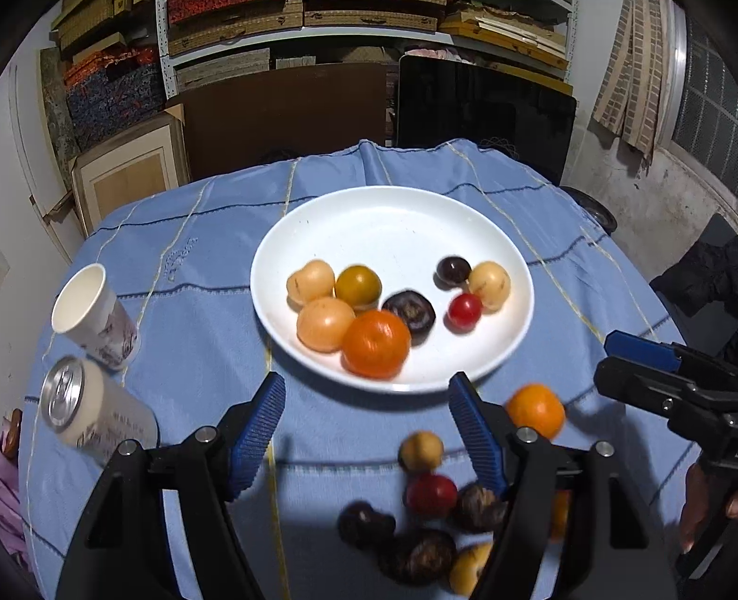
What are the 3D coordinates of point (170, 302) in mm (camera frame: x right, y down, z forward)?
(-208, 2, 253)

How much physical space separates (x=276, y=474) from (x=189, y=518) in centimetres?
14.1

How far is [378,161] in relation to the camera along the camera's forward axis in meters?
0.439

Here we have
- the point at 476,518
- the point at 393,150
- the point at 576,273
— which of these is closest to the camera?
the point at 476,518

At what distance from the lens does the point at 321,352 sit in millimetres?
205

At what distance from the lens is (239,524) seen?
0.134 m

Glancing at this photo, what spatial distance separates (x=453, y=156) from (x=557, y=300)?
332mm

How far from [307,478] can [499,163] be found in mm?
596

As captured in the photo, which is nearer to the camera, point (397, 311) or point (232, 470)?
point (232, 470)

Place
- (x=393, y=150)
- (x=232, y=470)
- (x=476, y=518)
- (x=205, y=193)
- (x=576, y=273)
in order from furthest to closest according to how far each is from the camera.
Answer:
(x=393, y=150), (x=205, y=193), (x=576, y=273), (x=476, y=518), (x=232, y=470)

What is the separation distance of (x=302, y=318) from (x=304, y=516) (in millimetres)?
139

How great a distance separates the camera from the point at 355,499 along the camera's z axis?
0.154 metres

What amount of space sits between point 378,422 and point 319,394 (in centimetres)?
4.8

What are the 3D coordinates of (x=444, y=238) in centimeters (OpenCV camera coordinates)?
(8.6, -7.0, 31.8)

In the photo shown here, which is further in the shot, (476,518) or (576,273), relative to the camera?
(576,273)

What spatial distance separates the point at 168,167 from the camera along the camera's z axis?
862 mm

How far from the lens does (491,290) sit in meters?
0.228

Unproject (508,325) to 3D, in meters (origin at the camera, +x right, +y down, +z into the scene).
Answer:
(0.118, 0.021, 0.224)

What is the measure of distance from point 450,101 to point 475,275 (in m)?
1.083

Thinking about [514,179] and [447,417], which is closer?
[447,417]

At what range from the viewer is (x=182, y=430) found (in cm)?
17.3

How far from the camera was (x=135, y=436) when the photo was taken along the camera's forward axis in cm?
13.6

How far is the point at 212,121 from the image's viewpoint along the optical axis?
85.9cm
